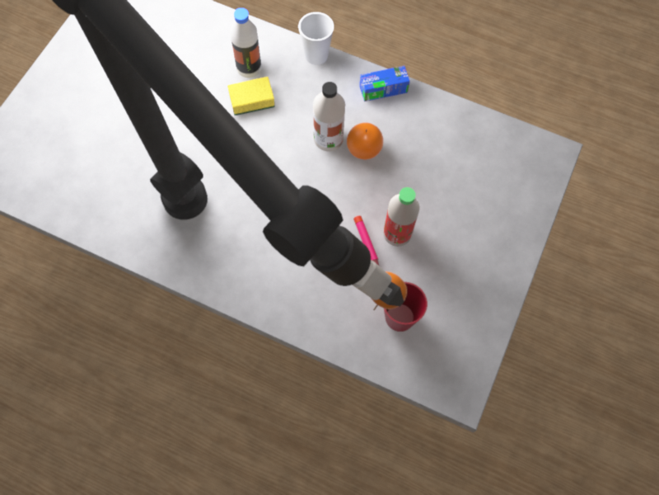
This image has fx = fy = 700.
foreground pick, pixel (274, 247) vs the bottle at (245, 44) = Pixel (274, 247).
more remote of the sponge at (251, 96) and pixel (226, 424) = Pixel (226, 424).
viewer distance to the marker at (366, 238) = 1.4 metres.
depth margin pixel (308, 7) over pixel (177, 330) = 0.5 metres.
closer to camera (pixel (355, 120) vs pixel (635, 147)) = Pixel (355, 120).
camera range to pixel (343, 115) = 1.4 metres.
